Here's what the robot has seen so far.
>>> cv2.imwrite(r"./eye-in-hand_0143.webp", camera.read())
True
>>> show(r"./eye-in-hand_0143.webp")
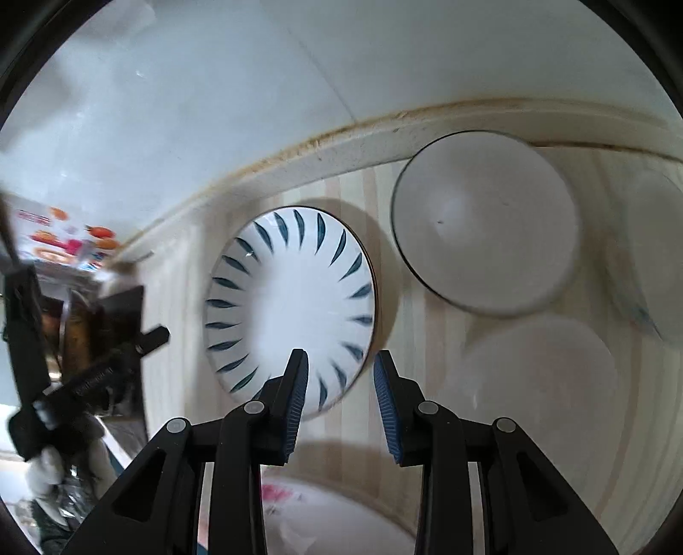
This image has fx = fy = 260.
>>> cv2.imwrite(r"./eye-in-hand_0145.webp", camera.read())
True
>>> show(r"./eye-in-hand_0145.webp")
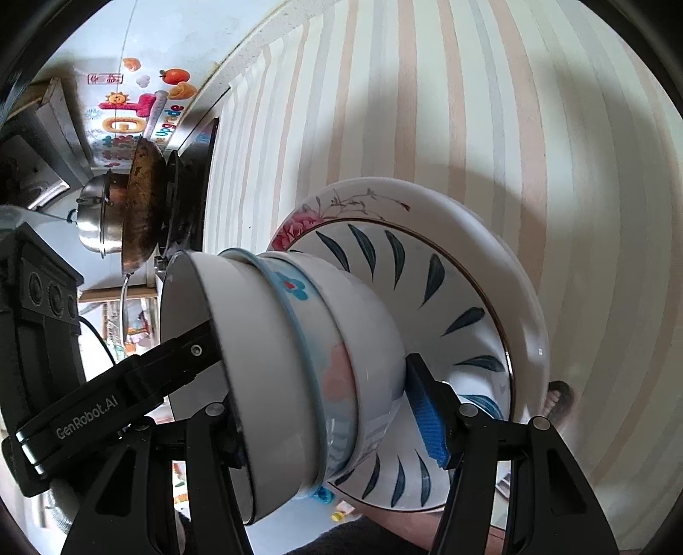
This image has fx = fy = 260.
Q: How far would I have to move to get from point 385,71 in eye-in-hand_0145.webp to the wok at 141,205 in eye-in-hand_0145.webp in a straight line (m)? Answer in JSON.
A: {"result_m": 0.423}
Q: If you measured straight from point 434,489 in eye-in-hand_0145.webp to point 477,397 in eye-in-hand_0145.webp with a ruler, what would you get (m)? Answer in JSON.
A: {"result_m": 0.071}
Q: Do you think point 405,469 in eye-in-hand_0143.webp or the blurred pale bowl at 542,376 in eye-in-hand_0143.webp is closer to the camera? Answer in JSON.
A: {"result": "blurred pale bowl at 542,376 in eye-in-hand_0143.webp"}
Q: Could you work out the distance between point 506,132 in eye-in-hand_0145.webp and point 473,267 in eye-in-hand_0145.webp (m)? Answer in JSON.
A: {"result_m": 0.082}
